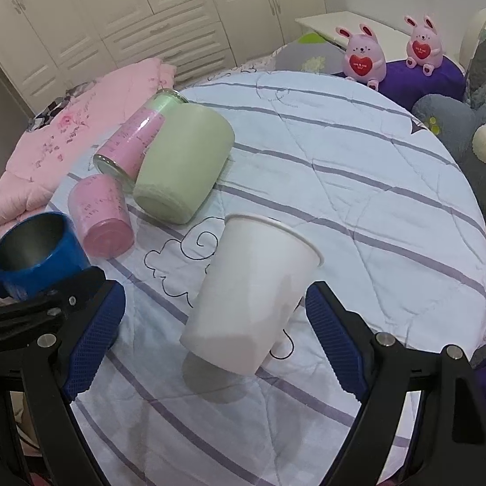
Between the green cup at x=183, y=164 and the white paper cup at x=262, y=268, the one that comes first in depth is the white paper cup.
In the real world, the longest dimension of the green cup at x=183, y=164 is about 118 millimeters.
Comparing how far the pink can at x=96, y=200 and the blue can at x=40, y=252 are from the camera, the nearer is the blue can.
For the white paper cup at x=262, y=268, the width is 56 millimeters.
